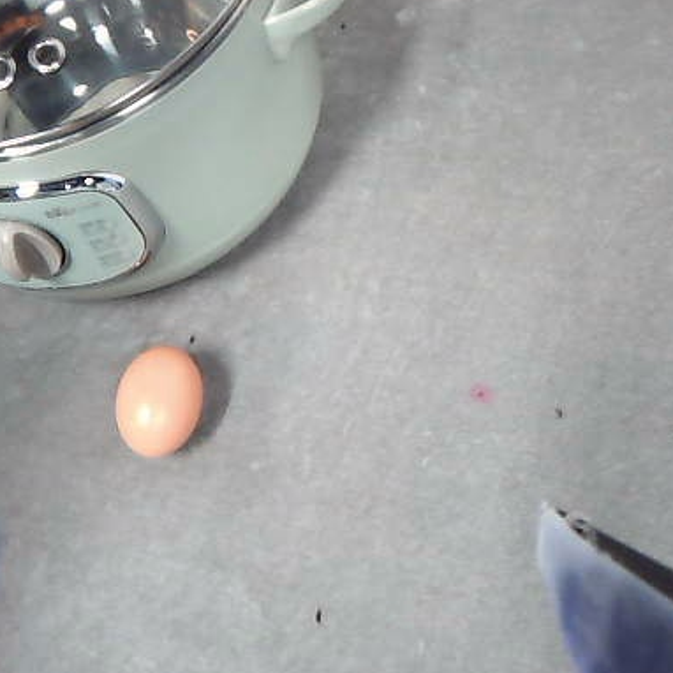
Input: Estimate the distance between the camera and the egg. (Unit: centimetres) No need to be exact.
Output: Maybe 38 cm.
Input: Does a 3 cm opening suffice to grasp the egg across its width?
Output: no
